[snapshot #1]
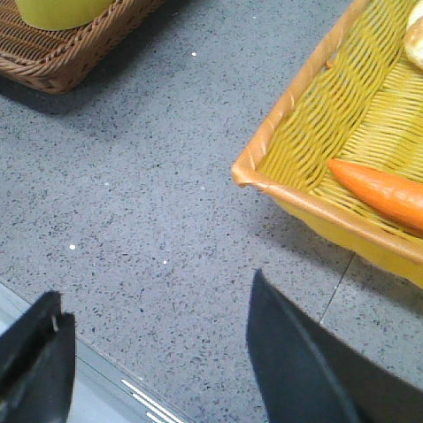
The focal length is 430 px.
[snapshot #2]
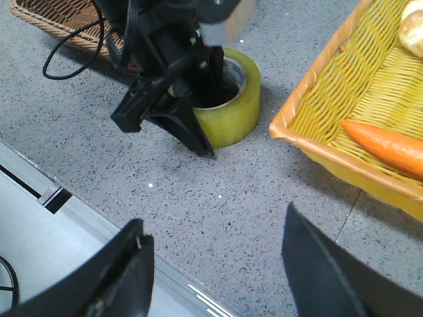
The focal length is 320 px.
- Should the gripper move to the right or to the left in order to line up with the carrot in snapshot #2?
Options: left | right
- right
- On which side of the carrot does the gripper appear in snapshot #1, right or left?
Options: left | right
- left
